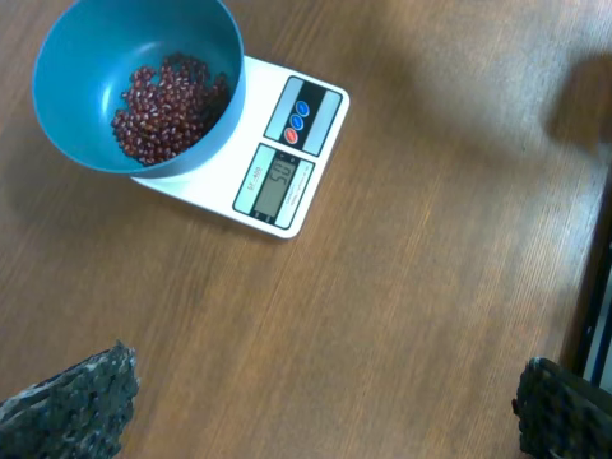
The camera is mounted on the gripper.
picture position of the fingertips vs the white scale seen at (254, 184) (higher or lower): lower
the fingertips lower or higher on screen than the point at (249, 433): higher
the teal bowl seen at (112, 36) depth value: 36.1 cm
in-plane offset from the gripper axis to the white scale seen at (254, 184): left 7.2 cm / down 5.5 cm
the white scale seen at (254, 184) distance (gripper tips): 29.8 cm
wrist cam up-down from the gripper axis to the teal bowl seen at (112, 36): up 6.7 cm
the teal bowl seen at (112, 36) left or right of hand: left
